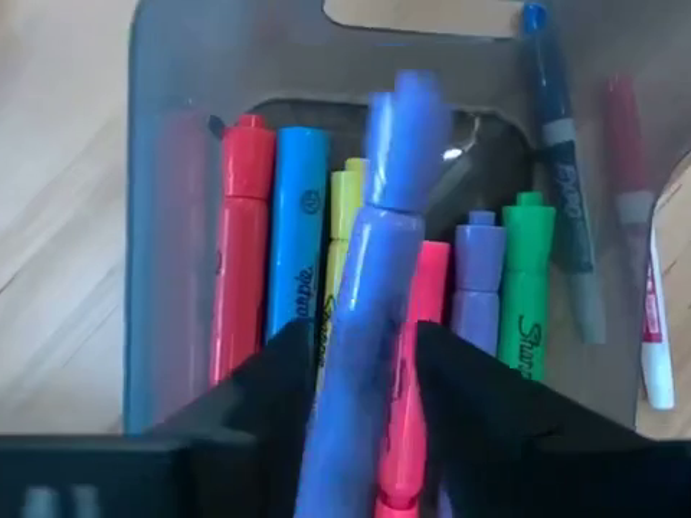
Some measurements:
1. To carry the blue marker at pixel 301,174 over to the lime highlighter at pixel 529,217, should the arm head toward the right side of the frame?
yes
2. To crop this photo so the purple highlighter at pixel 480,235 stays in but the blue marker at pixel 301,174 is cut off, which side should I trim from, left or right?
left
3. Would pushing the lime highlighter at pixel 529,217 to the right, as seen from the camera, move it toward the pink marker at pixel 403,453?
no
